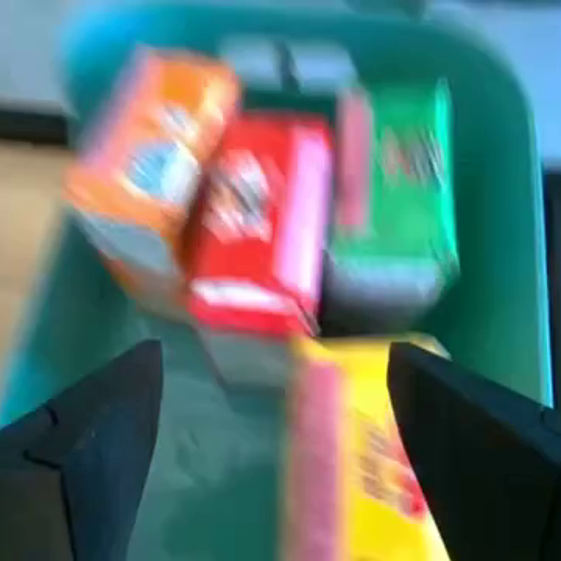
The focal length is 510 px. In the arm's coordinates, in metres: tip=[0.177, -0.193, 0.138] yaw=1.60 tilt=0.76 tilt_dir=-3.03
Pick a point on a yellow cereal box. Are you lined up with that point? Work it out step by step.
Yellow cereal box: at (351, 433)
Going straight down, the gripper lands at: (278, 436)
Offset right in the picture ~ 0.020 m
Offset up in the picture ~ -0.011 m
Picture right, in the arm's axes = (cos(yaw), sin(yaw)) = (cos(1.60), sin(1.60)) = (-0.029, 1.000)
Picture up, in the arm's axes = (-sin(yaw), cos(yaw)) = (-1.000, -0.029)
Move = offset right * picture right + offset up * picture up = 0.020 * (-0.029, 1.000) + (-0.011) * (-1.000, -0.029) = (0.010, 0.020) m
New position = tip + move = (0.177, -0.193) + (0.010, 0.020) = (0.187, -0.173) m
Length of the move = sqrt(0.010**2 + 0.020**2) = 0.022 m
Lined up (within 0.02 m)? 0.022 >= 0.02, so no
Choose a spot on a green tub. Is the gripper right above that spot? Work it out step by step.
Green tub: at (209, 516)
Going straight down, the gripper lands at: (278, 436)
Offset right in the picture ~ -0.034 m
Offset up in the picture ~ -0.036 m
Picture right, in the arm's axes = (cos(yaw), sin(yaw)) = (cos(1.60), sin(1.60)) = (-0.029, 1.000)
Picture up, in the arm's axes = (-sin(yaw), cos(yaw)) = (-1.000, -0.029)
Move = offset right * picture right + offset up * picture up = -0.034 * (-0.029, 1.000) + (-0.036) * (-1.000, -0.029) = (0.037, -0.033) m
New position = tip + move = (0.177, -0.193) + (0.037, -0.033) = (0.214, -0.226) m
Length of the move = sqrt(0.037**2 + (-0.033)**2) = 0.050 m
Lined up (within 0.02 m)? 0.050 >= 0.02, so no
